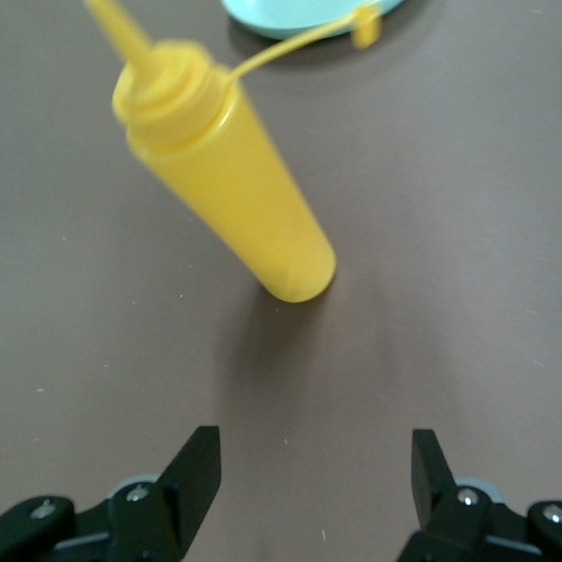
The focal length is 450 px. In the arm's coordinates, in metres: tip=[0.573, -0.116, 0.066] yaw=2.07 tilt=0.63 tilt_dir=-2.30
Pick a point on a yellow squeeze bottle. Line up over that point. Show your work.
Yellow squeeze bottle: pixel (185, 111)
Where the gripper would land: (360, 464)
Error right in the picture: about -0.024 m
Error up in the picture: about 0.096 m
Picture right, in the arm's axes = (cos(yaw), sin(yaw)) = (cos(2.07), sin(2.07)) = (-0.479, 0.878)
Picture up, in the arm's axes = (-sin(yaw), cos(yaw)) = (-0.878, -0.479)
Move = error right * picture right + error up * picture up = -0.024 * (-0.479, 0.878) + 0.096 * (-0.878, -0.479) = (-0.073, -0.067) m
Target = tip + move = (0.573, -0.116) + (-0.073, -0.067) = (0.500, -0.183) m
Length of the move = sqrt((-0.073)^2 + (-0.067)^2) = 0.099 m
Lined up to begin with (within 0.02 m)? 0.099 >= 0.02, so no
